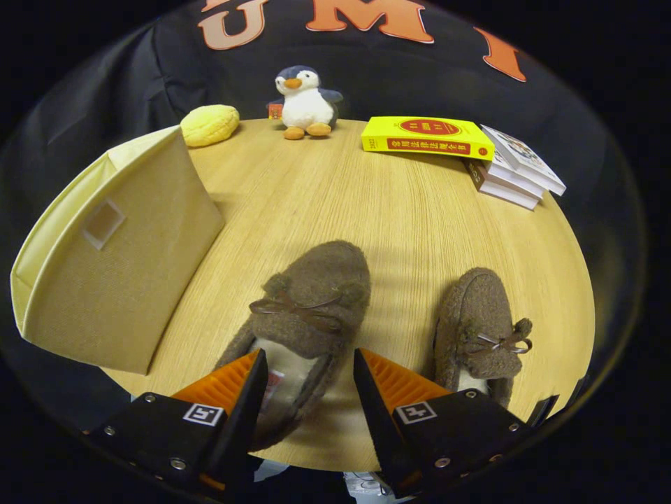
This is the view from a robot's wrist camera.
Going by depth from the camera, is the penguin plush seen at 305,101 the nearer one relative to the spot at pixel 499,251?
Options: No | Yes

No

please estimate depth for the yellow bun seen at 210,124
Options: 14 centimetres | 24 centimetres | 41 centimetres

41 centimetres

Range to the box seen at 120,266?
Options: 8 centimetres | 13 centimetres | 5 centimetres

13 centimetres

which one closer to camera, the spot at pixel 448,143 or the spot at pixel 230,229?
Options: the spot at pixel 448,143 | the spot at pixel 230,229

the spot at pixel 230,229

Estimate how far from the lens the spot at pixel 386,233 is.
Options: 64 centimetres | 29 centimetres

29 centimetres

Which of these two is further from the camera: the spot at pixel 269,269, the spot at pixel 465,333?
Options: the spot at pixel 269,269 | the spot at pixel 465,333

the spot at pixel 269,269

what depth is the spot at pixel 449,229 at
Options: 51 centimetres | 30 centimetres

30 centimetres

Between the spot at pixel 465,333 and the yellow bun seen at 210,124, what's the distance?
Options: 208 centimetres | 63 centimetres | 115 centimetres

63 centimetres

